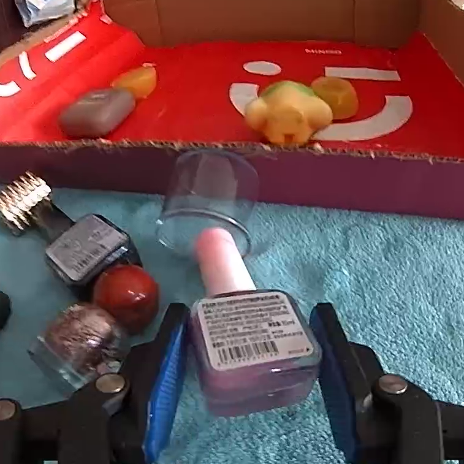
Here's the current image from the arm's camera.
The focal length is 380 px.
Q: How wide does the hand have to open to take the pink nail polish bottle at (256, 350)?
A: About 32 mm, judging by the image.
Q: Depth reading at the pink nail polish bottle at (256, 350)?
A: 97 mm or so.
